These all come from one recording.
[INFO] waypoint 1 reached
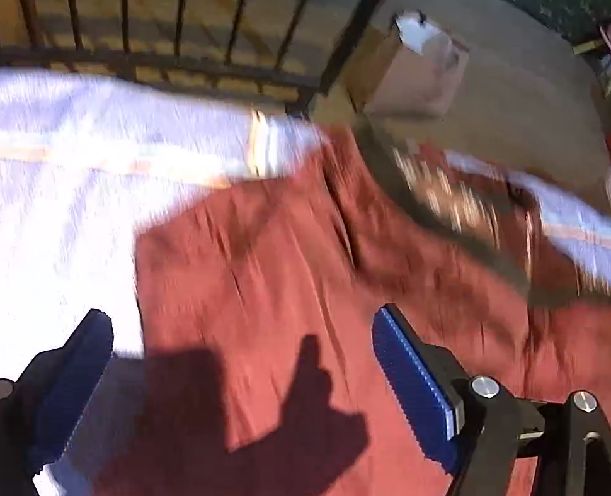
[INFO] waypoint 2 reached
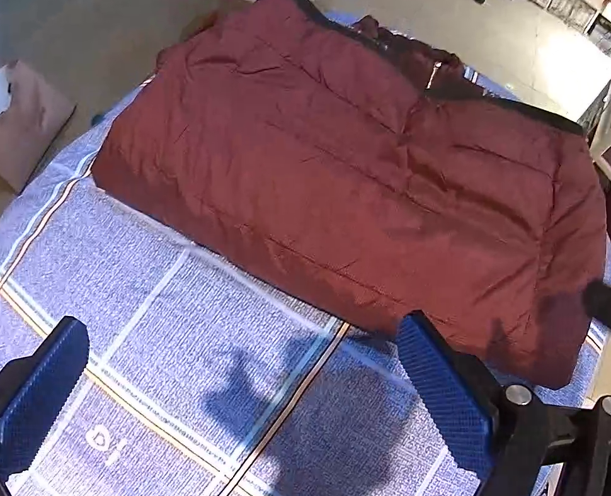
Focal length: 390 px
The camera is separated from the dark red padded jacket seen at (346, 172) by 12.8 in.
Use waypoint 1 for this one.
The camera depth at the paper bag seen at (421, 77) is 35.0 in.
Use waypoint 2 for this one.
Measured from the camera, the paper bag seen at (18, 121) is 28.6 in away.
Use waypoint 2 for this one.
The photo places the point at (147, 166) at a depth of 12.2 in.
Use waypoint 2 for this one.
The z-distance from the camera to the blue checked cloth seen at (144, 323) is 13.6 in.
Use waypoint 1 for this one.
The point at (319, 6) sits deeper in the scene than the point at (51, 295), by 37.5 in.
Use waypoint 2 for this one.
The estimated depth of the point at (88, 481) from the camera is 11.4 in.
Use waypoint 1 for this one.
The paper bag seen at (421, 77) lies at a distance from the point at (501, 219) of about 27.0 in.
